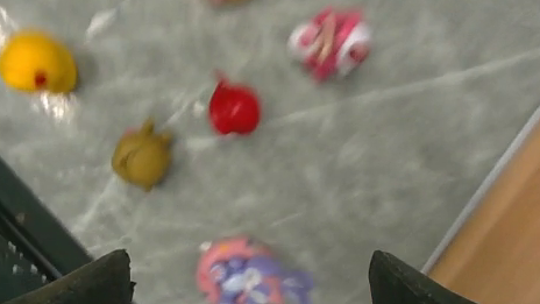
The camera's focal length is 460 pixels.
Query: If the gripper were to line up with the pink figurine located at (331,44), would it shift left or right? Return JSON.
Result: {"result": "right"}
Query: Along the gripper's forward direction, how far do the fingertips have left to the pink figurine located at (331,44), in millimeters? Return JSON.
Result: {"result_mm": 185}
